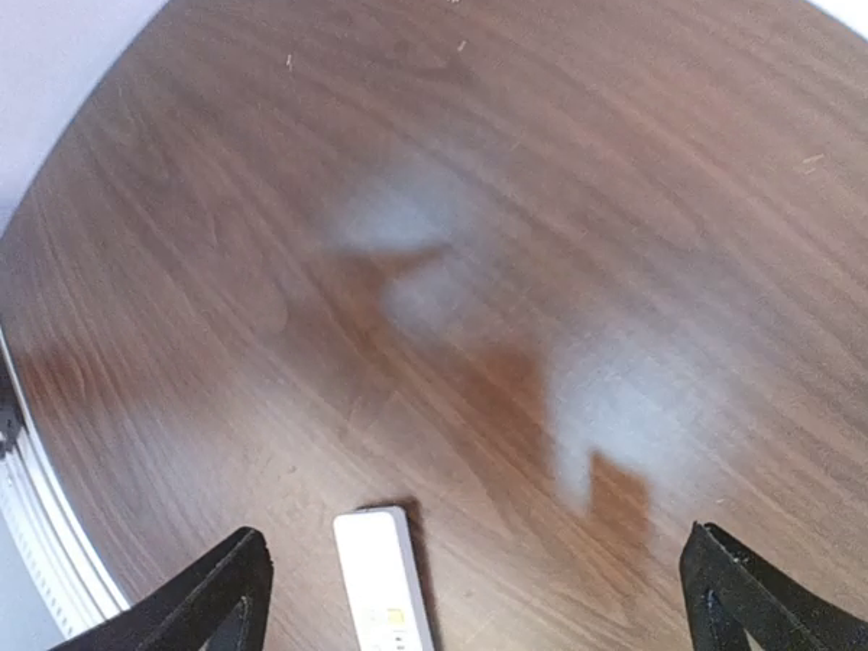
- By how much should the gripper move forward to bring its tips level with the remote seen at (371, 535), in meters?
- 0.105 meters
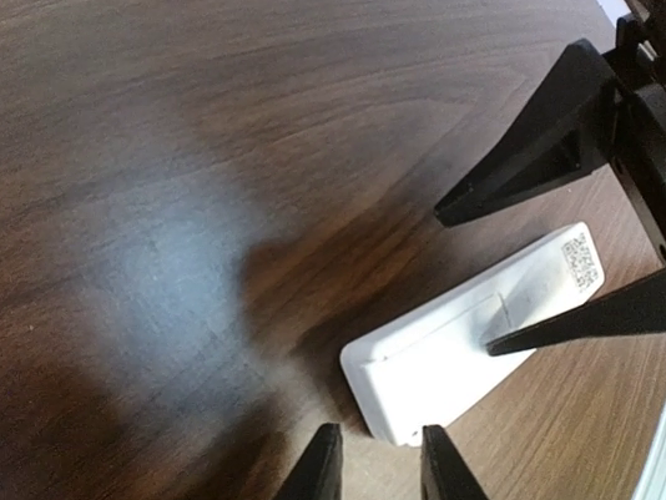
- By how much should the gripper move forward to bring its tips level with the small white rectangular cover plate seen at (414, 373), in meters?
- 0.025 meters
